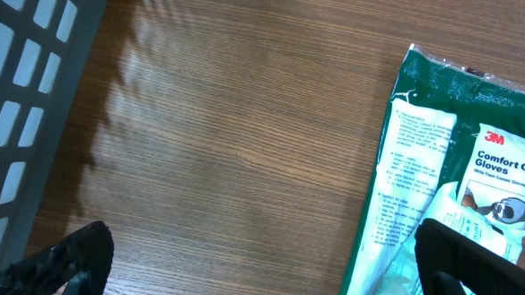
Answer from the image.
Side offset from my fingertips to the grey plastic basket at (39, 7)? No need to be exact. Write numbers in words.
One hundred twenty-eight millimetres left.
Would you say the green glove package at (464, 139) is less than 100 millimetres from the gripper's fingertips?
No.
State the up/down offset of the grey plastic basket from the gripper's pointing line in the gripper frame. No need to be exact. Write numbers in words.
Sixty-five millimetres up.
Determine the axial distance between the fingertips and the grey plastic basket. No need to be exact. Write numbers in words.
One hundred nine millimetres.
